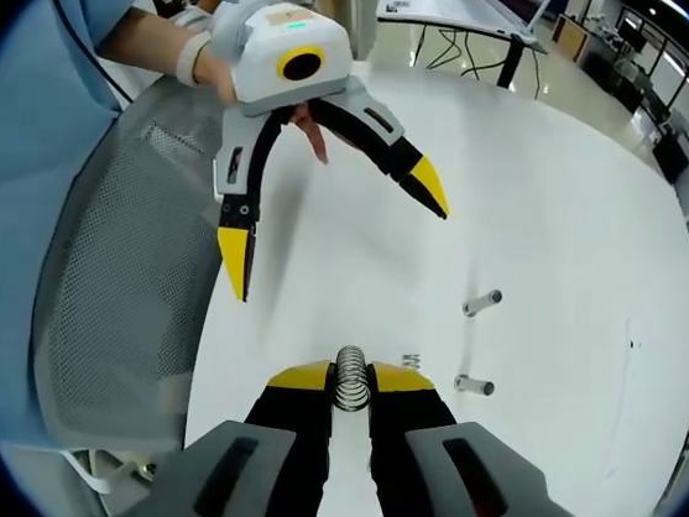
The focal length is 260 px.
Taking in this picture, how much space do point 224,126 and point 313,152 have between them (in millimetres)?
178

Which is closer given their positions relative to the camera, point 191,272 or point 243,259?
point 243,259

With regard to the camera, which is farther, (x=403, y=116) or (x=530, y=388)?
(x=403, y=116)

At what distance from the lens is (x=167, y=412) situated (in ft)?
0.704

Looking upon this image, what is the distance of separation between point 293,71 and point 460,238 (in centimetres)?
23.0

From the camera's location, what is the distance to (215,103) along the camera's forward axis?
0.256 meters

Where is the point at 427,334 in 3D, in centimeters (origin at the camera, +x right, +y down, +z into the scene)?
(7.8, 7.2, 23.2)

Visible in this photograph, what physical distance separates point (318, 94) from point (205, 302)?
26.6 centimetres

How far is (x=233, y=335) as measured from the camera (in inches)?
9.51

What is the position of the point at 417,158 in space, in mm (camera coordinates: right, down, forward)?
(53, -72, 176)

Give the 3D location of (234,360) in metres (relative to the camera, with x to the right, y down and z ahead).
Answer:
(-0.110, 0.103, 0.232)

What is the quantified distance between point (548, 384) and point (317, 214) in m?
0.328

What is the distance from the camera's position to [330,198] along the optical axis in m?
0.290

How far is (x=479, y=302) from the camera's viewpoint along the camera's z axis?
203 mm

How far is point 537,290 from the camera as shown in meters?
0.238

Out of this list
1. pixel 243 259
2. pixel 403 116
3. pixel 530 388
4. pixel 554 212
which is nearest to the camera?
pixel 243 259

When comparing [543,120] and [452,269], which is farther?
[543,120]

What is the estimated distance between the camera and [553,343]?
0.703 ft

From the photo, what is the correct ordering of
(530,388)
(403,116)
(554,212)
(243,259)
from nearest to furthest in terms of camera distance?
(243,259) < (530,388) < (554,212) < (403,116)

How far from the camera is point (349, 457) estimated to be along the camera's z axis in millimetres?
193

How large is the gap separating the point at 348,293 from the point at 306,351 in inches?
2.70

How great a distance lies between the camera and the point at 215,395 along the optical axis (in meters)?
0.217

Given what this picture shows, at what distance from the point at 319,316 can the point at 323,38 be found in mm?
222
